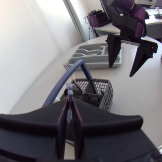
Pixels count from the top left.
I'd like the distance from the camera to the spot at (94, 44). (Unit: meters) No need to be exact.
0.77 m
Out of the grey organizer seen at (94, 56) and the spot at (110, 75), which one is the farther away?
the grey organizer seen at (94, 56)
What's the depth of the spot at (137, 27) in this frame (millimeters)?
201 mm
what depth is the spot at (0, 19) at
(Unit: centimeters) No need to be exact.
45 cm
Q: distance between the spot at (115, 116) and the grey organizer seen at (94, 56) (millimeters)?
603 mm
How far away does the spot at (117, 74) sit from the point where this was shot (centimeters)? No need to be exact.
50 cm
